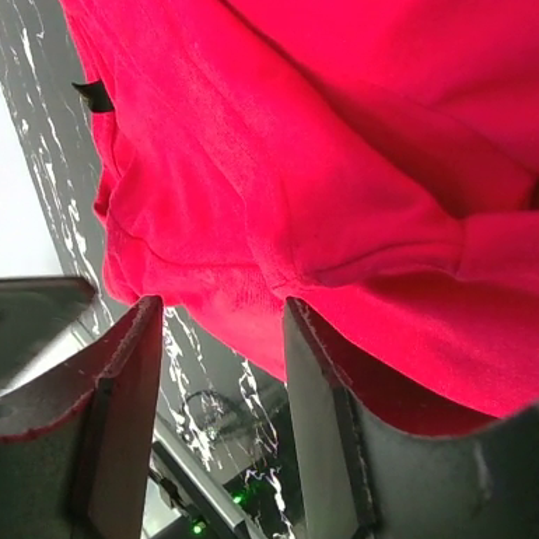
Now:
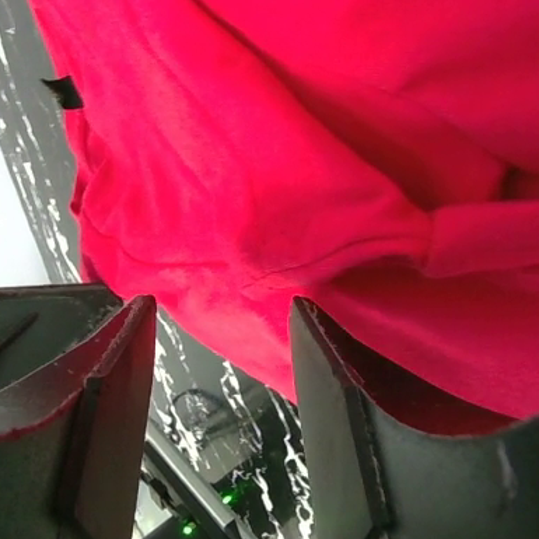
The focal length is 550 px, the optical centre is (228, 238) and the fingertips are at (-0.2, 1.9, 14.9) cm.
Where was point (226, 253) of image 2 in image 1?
[258, 255]
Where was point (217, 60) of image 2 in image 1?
[256, 71]
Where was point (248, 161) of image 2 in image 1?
[282, 168]
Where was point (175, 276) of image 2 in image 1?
[204, 277]
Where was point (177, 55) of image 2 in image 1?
[216, 65]
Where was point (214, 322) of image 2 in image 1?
[240, 322]
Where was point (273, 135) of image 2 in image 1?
[314, 142]
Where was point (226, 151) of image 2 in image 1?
[260, 158]
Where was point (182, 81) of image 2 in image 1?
[220, 90]
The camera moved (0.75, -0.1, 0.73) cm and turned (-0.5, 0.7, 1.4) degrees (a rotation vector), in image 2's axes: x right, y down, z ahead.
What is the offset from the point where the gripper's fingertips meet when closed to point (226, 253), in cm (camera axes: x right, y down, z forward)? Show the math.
In image 1: (258, 255)
Lens distortion: small
Corrected for the turn = (258, 255) rotated by (0.5, -0.7, -1.4) degrees = (252, 250)
Shift in x = 252 − 226 = 26 px
Pixels from centre = 252 − 228 = 24 px
Depth = (focal length × move right − pixels from centre × move ahead) ÷ shift = (550 × 0.75 − 24 × 0.73) ÷ 26 = (412.5 − 17.52) ÷ 26 = 394.98 ÷ 26 = 15.2 cm
Right of the camera = (x − centre x) × depth ÷ focal length = (226 − 228) × 15.2 ÷ 550 = -0.1 cm
Down from the camera = (y − centre y) × depth ÷ focal length = (253 − 238) × 15.2 ÷ 550 = 0.4 cm
Offset = (right, down, depth) − fingertips = (-0.1, 0.4, 15.2) − (-0.2, 1.9, 14.9) = (0.1, -1.5, 0.3) cm
Would the fingertips close on that exact spot? maybe
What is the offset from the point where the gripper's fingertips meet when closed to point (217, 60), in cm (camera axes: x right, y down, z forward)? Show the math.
In image 1: (256, 71)
Lens distortion: small
Corrected for the turn = (256, 71) rotated by (0.5, -0.7, -1.4) degrees = (245, 65)
Shift in x = 245 − 217 = 28 px
Pixels from centre = 245 − 228 = 17 px
Depth = (focal length × move right − pixels from centre × move ahead) ÷ shift = (550 × 0.75 − 17 × 0.73) ÷ 28 = (412.5 − 12.41) ÷ 28 = 400.09 ÷ 28 = 14.3 cm
Right of the camera = (x − centre x) × depth ÷ focal length = (217 − 228) × 14.3 ÷ 550 = -0.3 cm
Down from the camera = (y − centre y) × depth ÷ focal length = (60 − 238) × 14.3 ÷ 550 = -4.6 cm
Offset = (right, down, depth) − fingertips = (-0.3, -4.6, 14.3) − (-0.2, 1.9, 14.9) = (-0.1, -6.5, -0.6) cm
Would the fingertips close on that exact spot? no
